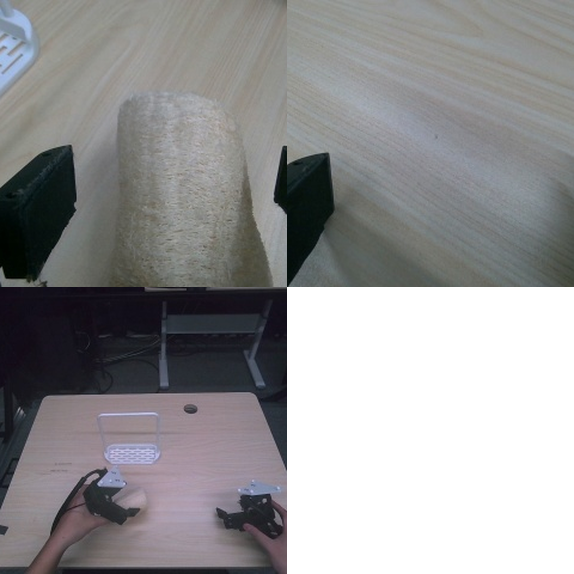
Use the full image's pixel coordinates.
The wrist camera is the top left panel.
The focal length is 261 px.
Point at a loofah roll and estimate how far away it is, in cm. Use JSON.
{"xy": [184, 191], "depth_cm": 9.2}
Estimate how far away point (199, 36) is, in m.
0.214
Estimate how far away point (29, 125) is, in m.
0.172
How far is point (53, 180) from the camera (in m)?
0.079
